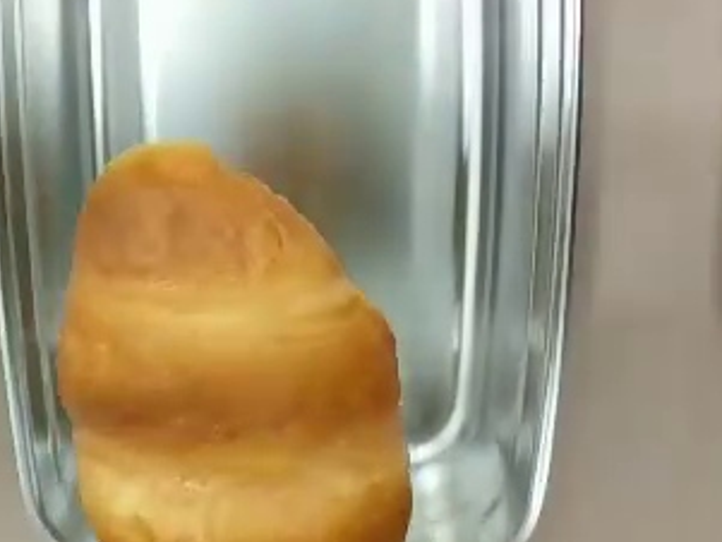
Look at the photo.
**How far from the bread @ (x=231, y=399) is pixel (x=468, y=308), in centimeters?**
15.0 centimeters

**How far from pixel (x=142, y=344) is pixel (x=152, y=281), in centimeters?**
0.8 centimeters

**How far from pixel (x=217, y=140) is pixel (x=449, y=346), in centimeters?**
8.7 centimeters

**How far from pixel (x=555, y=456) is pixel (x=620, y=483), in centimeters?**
2.6 centimeters

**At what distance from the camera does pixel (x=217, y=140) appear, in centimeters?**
22.9 centimeters

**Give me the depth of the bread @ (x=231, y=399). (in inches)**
3.8 inches

